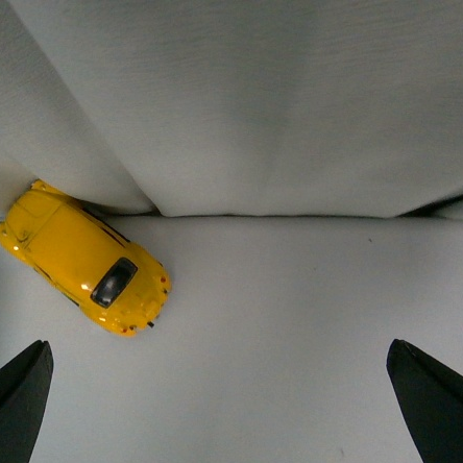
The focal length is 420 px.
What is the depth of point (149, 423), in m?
0.229
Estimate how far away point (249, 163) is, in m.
0.140
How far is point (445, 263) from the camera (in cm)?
22.4
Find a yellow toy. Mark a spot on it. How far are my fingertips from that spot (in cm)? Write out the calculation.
Where the fingertips would meet: at (212, 344), depth ≈ 10.2 cm
Yellow toy: at (105, 273), depth ≈ 20.7 cm
Forward = object depth - fingertip depth = 20.7 - 10.2 = 10.5 cm
Right of the fingertips ≈ -4.4 cm
Down from the fingertips ≈ -1.3 cm
Distance = √(forward² + right² + down²) = √(10.5² + (-4.4)² + (-1.3)²) = 11.5 cm
